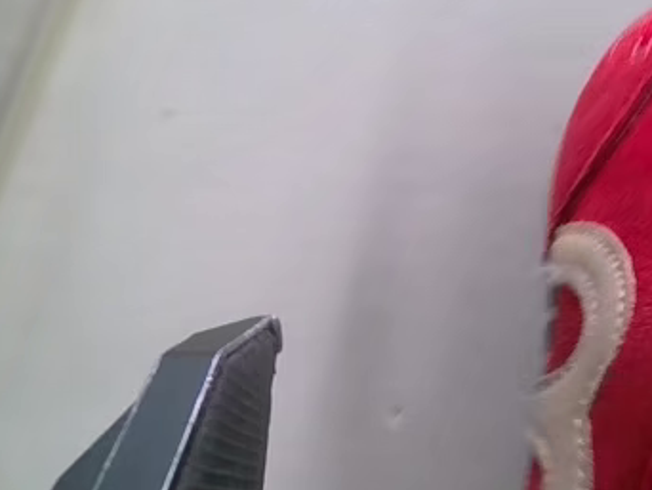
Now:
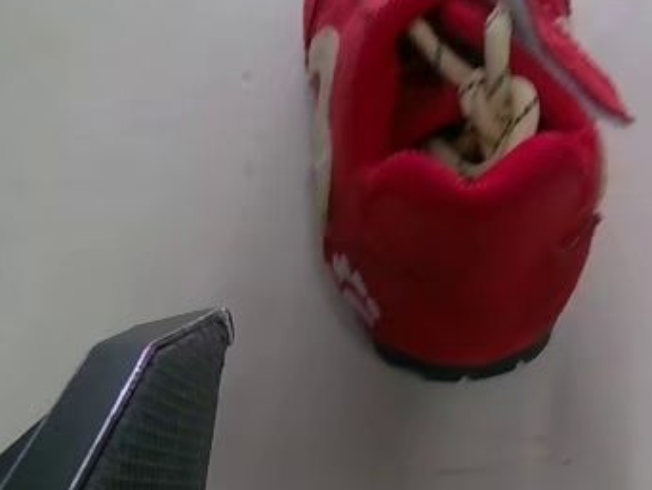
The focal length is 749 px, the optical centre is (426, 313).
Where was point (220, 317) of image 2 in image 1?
on the gripper
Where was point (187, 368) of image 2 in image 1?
on the gripper
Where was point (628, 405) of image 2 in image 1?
out of view
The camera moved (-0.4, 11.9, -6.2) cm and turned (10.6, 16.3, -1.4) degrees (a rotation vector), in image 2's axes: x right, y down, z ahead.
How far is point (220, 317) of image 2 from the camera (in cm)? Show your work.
Same point in image 1: it moves with the camera, so can't triangulate
Estimated depth ≈ 10.6 cm
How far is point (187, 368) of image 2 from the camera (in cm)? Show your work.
Same point in image 1: it moves with the camera, so can't triangulate
Estimated depth ≈ 8.6 cm
